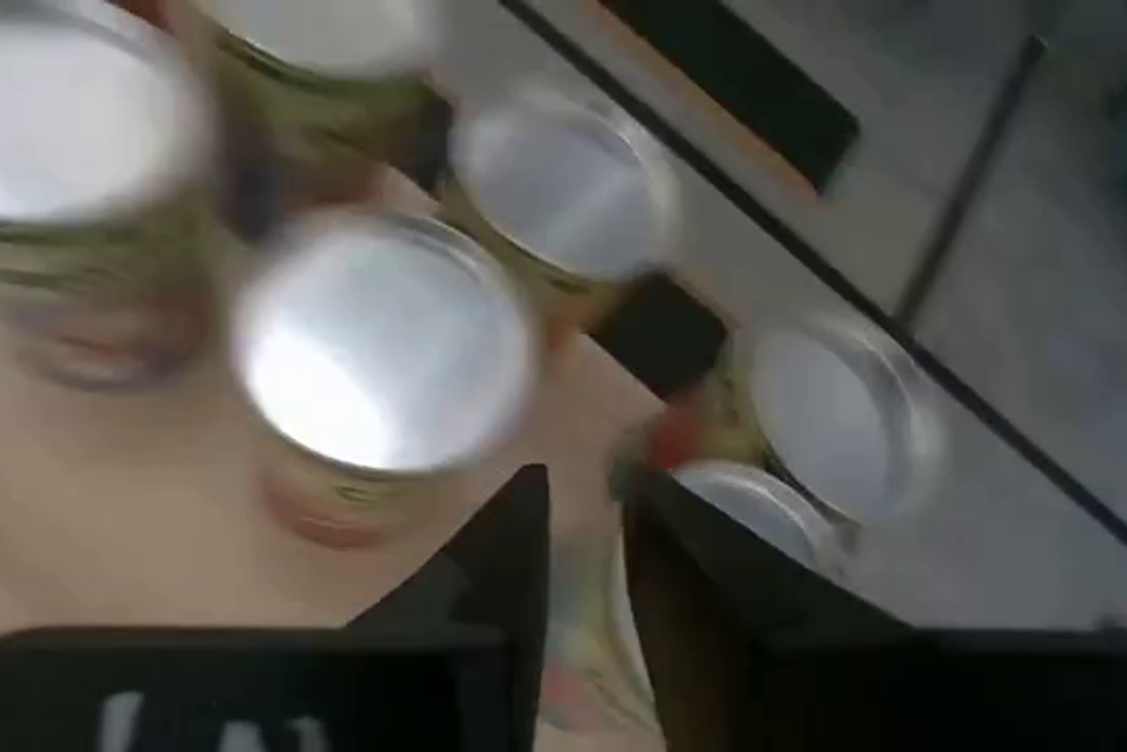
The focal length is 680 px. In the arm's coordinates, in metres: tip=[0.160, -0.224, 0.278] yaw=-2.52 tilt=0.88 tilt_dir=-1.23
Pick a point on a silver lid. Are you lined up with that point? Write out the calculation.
Silver lid: pixel (562, 170)
Where the gripper would land if lowered straight down: (366, 651)
Error right in the image ≈ 0.014 m
Error up in the image ≈ 0.111 m
Image right, in the arm's axes = (cos(yaw), sin(yaw)) = (cos(-2.52), sin(-2.52)) = (-0.813, -0.582)
Image up, in the arm's axes = (-sin(yaw), cos(yaw)) = (0.582, -0.813)
Move = error right * image right + error up * image up = 0.014 * (-0.813, -0.582) + 0.111 * (0.582, -0.813) = (0.053, -0.098) m
Target = tip + move = (0.160, -0.224) + (0.053, -0.098) = (0.213, -0.322) m
Length of the move = sqrt(0.053^2 + (-0.098)^2) = 0.111 m
Lined up (within 0.02 m)? 0.111 >= 0.02, so no
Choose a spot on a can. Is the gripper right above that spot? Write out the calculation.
Can: pixel (385, 351)
Where the gripper would land if lowered straight down: (366, 651)
Error right in the image ≈ -0.029 m (measured in the arm's xy plane; from this camera angle, the point appears right of the landing spot)
Error up in the image ≈ 0.048 m
Image right, in the arm's axes = (cos(yaw), sin(yaw)) = (cos(-2.52), sin(-2.52)) = (-0.813, -0.582)
Image up, in the arm's axes = (-sin(yaw), cos(yaw)) = (0.582, -0.813)
Move = error right * image right + error up * image up = -0.029 * (-0.813, -0.582) + 0.048 * (0.582, -0.813) = (0.052, -0.022) m
Target = tip + move = (0.160, -0.224) + (0.052, -0.022) = (0.212, -0.246) m
Length of the move = sqrt(0.052^2 + (-0.022)^2) = 0.056 m
Lined up (within 0.02 m)? 0.056 >= 0.02, so no
